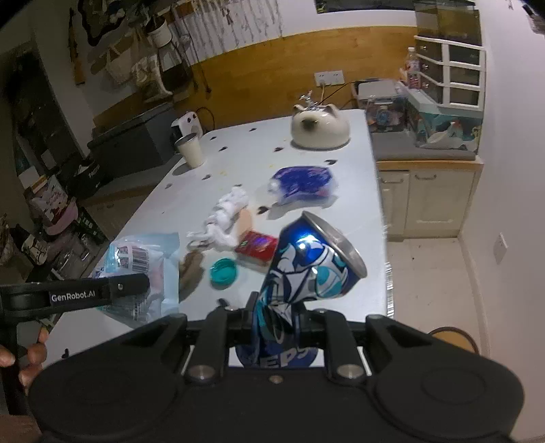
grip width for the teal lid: 5 centimeters.
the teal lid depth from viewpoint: 44 centimeters.
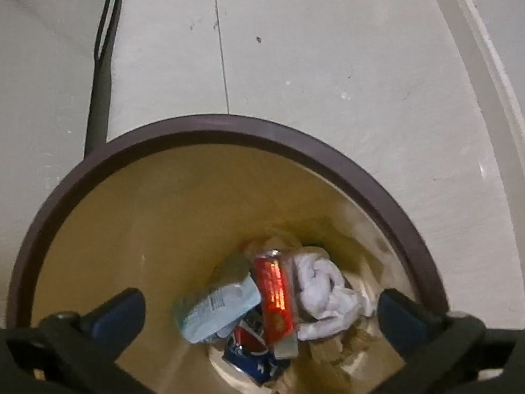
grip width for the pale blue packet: 4 centimeters.
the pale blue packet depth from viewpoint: 36 centimeters.
